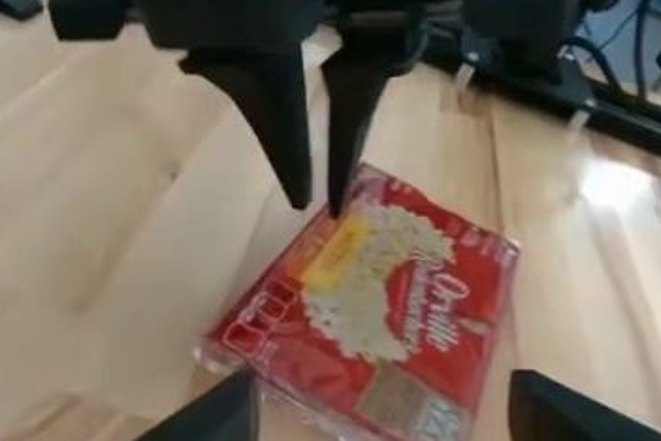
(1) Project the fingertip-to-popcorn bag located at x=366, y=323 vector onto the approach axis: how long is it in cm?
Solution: 14.4 cm.
